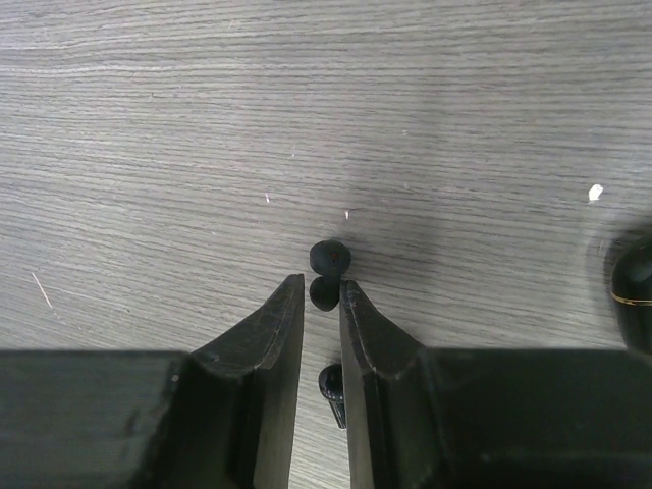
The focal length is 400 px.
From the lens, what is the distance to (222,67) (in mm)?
157

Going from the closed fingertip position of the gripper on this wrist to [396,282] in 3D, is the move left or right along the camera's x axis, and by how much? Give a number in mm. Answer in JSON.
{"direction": "right", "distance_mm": 29}

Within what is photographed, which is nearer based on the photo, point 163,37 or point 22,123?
point 163,37

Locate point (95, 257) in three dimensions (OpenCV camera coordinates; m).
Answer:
(-0.123, 0.007, 0.210)

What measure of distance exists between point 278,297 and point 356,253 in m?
0.043

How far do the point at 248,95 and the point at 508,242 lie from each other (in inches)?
4.35

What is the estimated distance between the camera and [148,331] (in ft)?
0.680

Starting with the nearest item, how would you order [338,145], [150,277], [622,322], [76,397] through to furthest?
[76,397]
[622,322]
[338,145]
[150,277]

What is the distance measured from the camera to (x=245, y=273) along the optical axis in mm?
175

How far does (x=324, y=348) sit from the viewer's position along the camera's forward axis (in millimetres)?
168

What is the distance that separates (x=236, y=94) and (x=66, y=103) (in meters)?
0.099

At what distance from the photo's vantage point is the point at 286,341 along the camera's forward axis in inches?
3.62

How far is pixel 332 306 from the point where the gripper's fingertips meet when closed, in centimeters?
0.8

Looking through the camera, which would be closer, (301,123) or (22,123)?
(301,123)

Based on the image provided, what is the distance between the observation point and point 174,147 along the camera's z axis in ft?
0.572

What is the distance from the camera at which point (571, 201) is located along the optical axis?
0.122 metres

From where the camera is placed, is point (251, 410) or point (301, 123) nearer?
point (251, 410)

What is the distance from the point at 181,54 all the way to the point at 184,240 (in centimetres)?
8.0

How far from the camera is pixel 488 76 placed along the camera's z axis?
123mm

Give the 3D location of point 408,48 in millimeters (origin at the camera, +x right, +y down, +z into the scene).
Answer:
(26, -64, 130)

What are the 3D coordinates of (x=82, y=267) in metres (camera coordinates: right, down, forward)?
(-0.134, 0.013, 0.216)

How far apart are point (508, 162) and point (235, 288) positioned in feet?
0.397

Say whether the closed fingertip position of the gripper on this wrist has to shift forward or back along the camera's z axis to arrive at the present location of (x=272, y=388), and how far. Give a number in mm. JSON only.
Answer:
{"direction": "back", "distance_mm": 78}

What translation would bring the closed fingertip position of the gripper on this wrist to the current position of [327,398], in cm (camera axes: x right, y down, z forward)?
(0.3, 4.6, 1.6)

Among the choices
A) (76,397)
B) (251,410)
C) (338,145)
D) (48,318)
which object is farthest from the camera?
(48,318)

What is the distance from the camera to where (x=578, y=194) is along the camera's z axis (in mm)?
121
